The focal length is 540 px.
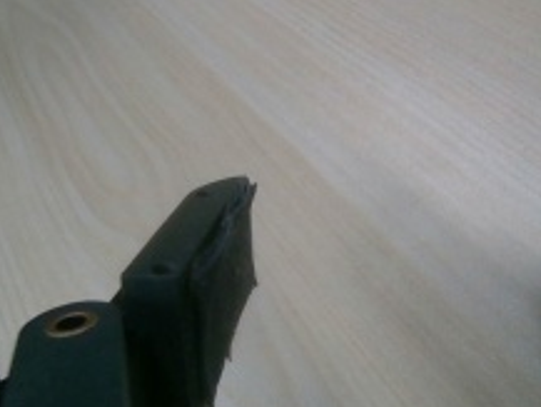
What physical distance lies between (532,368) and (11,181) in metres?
0.188

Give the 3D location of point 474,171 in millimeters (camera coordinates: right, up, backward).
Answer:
(53, 8, -134)

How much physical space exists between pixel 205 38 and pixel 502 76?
109mm

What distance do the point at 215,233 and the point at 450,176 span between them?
7.7cm

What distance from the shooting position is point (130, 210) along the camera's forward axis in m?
0.182

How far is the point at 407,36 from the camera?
161 mm

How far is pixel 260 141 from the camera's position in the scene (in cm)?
17.0

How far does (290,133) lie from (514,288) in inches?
3.14

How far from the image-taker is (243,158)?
0.560 feet

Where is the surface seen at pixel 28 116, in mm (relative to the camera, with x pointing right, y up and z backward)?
(-94, 35, -228)

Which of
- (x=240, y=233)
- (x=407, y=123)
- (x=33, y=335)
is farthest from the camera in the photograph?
(x=407, y=123)

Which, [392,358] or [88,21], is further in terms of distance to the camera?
[88,21]

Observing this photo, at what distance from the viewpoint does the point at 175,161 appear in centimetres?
18.3

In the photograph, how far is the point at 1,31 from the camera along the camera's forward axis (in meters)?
0.264

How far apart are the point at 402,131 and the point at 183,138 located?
7.5 cm

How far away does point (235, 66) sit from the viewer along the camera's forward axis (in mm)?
189

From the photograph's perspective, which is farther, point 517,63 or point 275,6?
point 275,6

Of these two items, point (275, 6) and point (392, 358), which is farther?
point (275, 6)

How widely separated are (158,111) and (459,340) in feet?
0.421

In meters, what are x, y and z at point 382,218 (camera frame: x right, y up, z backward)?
(0.030, -0.004, -0.142)

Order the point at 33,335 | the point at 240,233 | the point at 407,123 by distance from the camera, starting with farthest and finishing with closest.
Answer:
the point at 407,123 → the point at 240,233 → the point at 33,335

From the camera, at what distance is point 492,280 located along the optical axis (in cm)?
12.2

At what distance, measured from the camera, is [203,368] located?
0.076 metres
